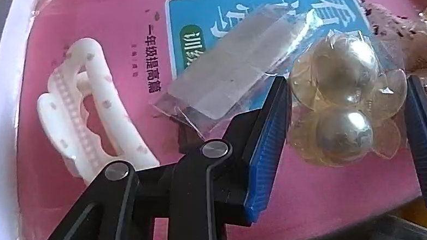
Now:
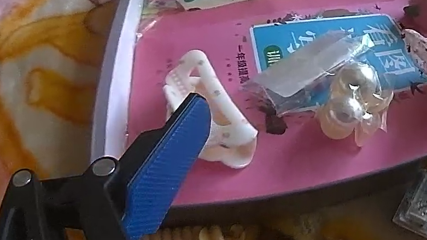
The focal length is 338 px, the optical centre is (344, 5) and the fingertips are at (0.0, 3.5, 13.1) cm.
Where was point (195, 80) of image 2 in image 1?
[82, 83]
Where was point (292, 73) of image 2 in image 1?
[219, 76]
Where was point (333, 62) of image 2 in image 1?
[273, 57]
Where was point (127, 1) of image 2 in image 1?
out of view
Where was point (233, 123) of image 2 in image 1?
[126, 153]
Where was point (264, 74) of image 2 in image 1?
[182, 79]
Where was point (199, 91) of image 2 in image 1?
[85, 100]
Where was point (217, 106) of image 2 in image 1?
[107, 124]
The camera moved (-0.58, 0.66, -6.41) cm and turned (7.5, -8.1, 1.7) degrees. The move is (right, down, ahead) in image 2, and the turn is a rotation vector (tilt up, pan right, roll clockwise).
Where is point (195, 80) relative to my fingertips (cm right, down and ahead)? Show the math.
Same point in image 1: (82, 83)
Lens distortion: too large to triangulate
Estimated depth ≈ 17.9 cm
Right of the camera ≈ -8.6 cm
Down from the camera ≈ 4.3 cm
Offset = (right, down, depth) − fingertips = (-8.6, 4.3, 17.9) − (0.0, 3.5, 13.1) = (-8.6, 0.8, 4.8) cm
Would closing now pinch that exact spot? no
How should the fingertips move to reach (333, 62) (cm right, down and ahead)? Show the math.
Same point in image 1: (273, 57)
Lens distortion: small
Without the rotation = (273, 57) rotated by (-7.5, 8.1, -1.7) degrees = (323, 103)
Shift in y = 103 − 62 = 41 px
Pixels from centre = 103 − 5 = 98 px
Depth = (focal length × move down − pixels from centre × move ahead) / shift = (338 × 0.66 − 98 × (-6.41)) / 41 = (223.08 − (-628.18)) / 41 = 851.26 / 41 = 20.8 cm
Right of the camera = (x − centre x) × depth / focal length = (333 − 344) × 20.8 / 338 = -0.7 cm
Down from the camera = (y − centre y) × depth / focal length = (62 − 5) × 20.8 / 338 = 3.5 cm
Offset = (right, down, depth) − fingertips = (-0.7, 3.5, 20.8) − (0.0, 3.5, 13.1) = (-0.7, 0.0, 7.7) cm
Would closing now pinch that exact spot? no
